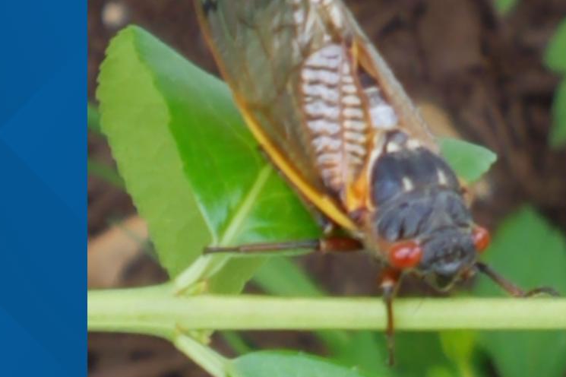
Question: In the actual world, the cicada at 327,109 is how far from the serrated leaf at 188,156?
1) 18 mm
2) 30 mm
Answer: 1) 18 mm

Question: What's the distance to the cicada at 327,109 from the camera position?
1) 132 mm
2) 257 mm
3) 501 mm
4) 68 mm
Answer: 1) 132 mm

